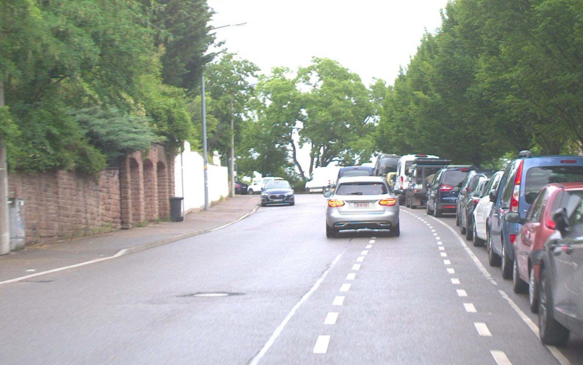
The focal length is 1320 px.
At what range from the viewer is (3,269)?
22597 millimetres

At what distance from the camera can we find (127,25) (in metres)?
31.3

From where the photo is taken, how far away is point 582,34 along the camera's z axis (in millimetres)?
22557

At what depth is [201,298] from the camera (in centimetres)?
1639

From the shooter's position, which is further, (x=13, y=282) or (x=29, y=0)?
(x=29, y=0)

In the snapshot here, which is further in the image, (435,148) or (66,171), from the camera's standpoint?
(435,148)

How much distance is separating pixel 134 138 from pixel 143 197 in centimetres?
549

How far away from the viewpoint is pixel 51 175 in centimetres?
3132

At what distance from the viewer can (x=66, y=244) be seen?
3027 centimetres

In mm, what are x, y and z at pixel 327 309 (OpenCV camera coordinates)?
(401, 1409, 14696)

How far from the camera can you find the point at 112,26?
30.9 metres

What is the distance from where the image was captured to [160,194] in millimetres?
47154

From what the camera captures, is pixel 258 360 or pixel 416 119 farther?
pixel 416 119

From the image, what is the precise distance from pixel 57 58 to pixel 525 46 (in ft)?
35.5

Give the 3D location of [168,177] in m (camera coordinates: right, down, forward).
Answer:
(-4.44, -0.18, 47.65)

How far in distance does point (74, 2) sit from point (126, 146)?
9382mm

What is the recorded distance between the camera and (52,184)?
3123cm

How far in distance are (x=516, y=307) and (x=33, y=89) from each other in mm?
18688

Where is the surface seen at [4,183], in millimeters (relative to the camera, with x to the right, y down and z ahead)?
(-6040, 20, 27582)

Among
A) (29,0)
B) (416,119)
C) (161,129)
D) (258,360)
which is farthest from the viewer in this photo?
(416,119)

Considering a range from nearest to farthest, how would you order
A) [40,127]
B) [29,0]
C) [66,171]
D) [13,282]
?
1. [13,282]
2. [29,0]
3. [40,127]
4. [66,171]

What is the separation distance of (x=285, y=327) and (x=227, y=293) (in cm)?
406

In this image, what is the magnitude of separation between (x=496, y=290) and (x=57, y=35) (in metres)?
13.4
